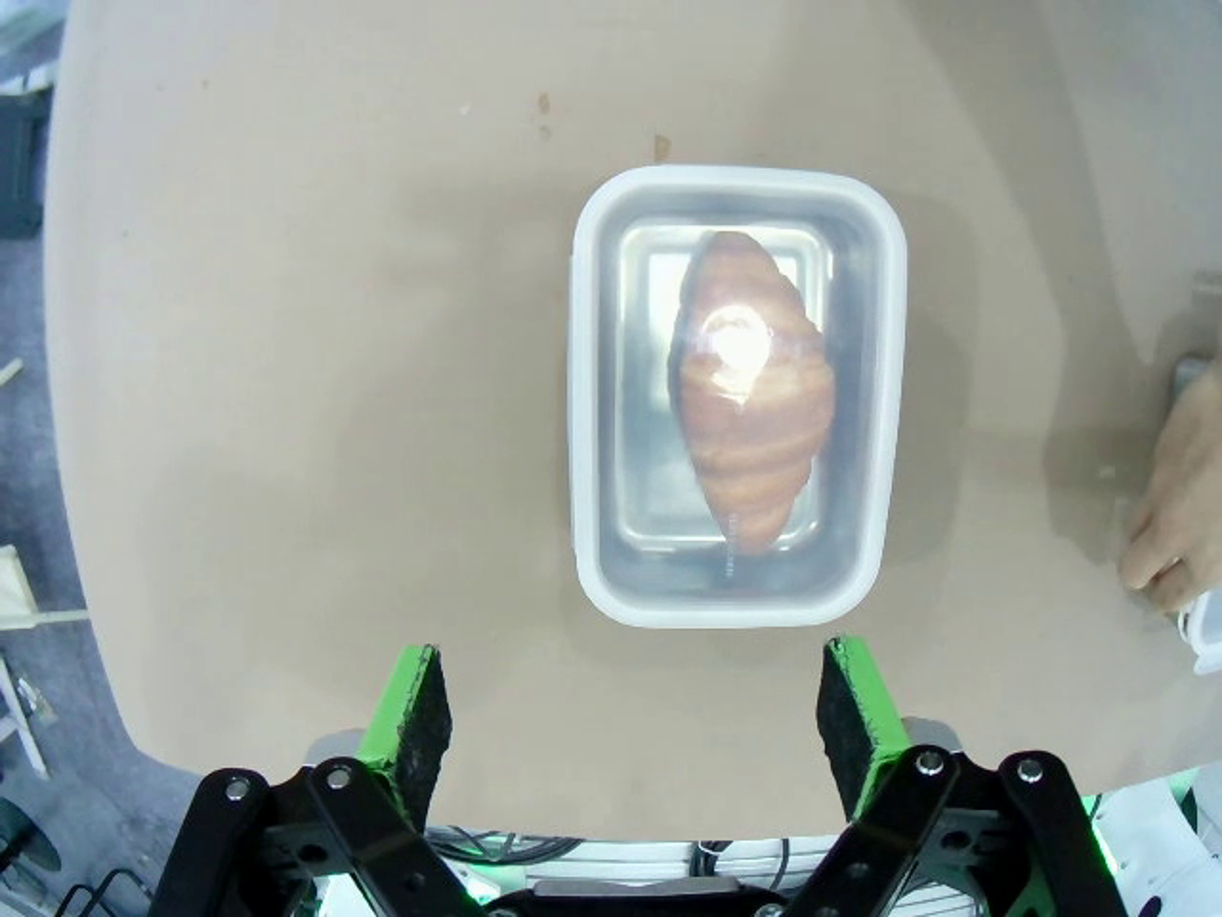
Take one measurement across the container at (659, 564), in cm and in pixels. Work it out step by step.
Actual span ≈ 13.9 cm
Opposite edges: (569, 397), (898, 397)
Apparent span = 898 - 569 = 329 px
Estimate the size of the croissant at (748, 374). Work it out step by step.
Actual span ≈ 12.1 cm
Opposite edges: (706, 246), (792, 503)
Apparent span = sqrt((792 - 706)^2 + (503 - 246)^2) = 271 px
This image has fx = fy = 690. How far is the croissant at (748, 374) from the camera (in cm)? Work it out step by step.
Depth = focal length * actual span / apparent span = 690 * 12.1 / 271 = 30.8 cm
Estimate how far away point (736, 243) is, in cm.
28.9
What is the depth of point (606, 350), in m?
0.30
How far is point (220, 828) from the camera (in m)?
0.08
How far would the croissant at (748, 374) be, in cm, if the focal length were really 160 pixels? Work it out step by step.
Depth = focal length * actual span / apparent span = 160 * 12.1 / 271 = 7.1 cm
